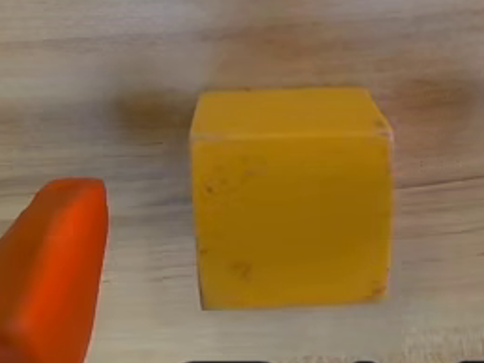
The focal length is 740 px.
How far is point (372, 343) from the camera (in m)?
0.205
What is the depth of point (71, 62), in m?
0.175
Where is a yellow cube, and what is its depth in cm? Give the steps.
Location: (292, 188)
Endpoints: (193, 198), (391, 198)
Apparent size = 391 − 193 = 198 px
Real size ≈ 3.9 cm
Depth = focal length × real size ÷ apparent size = 740 × 3.9 ÷ 198 = 14.6 cm
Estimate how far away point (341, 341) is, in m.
0.204
